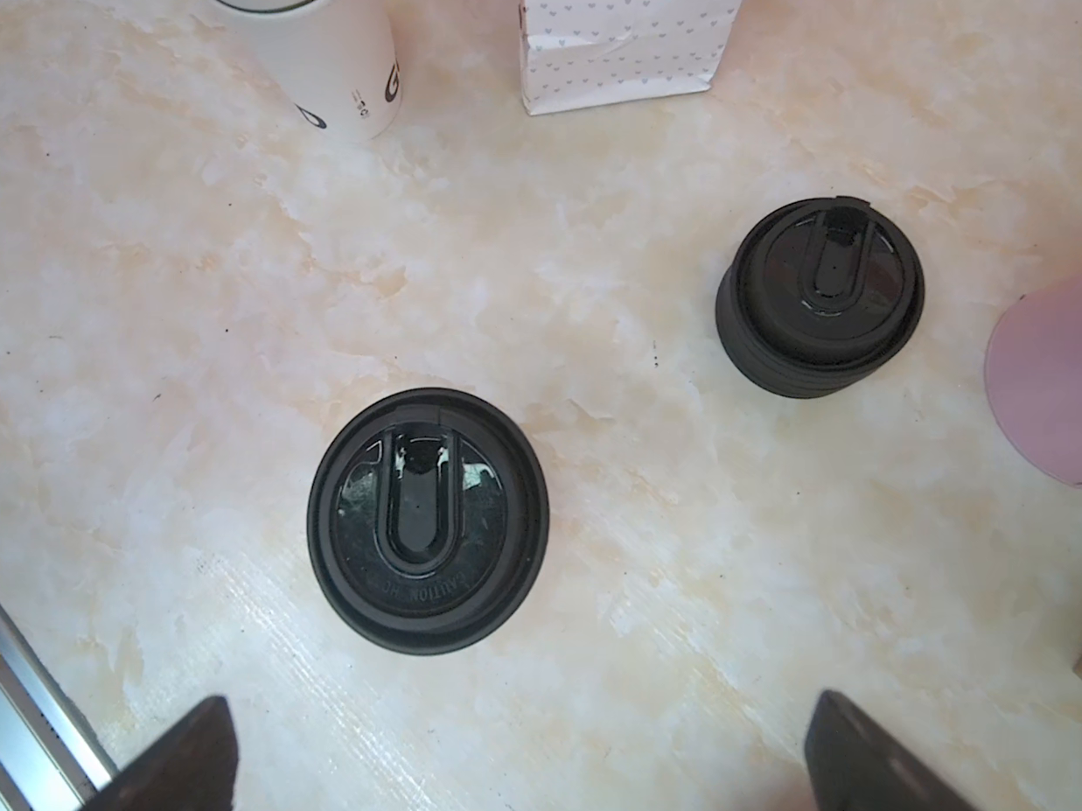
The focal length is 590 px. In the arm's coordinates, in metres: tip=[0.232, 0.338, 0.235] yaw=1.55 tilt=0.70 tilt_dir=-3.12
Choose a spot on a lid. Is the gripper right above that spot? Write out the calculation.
Lid: pixel (431, 512)
Going straight down, the gripper lands at: (533, 606)
Error right in the picture ≈ -0.033 m
Error up in the picture ≈ 0.038 m
Picture right, in the arm's axes = (cos(yaw), sin(yaw)) = (cos(1.55), sin(1.55)) = (0.021, 1.000)
Picture up, in the arm's axes = (-sin(yaw), cos(yaw)) = (-1.000, 0.021)
Move = error right · picture right + error up · picture up = -0.033 · (0.021, 1.000) + 0.038 · (-1.000, 0.021) = (-0.039, -0.032) m
Target = tip + move = (0.232, 0.338) + (-0.039, -0.032) = (0.193, 0.306) m
Length of the move = √((-0.039)² + (-0.032)²) = 0.050 m
Lined up (within 0.02 m)? 0.050 ≥ 0.02, so no
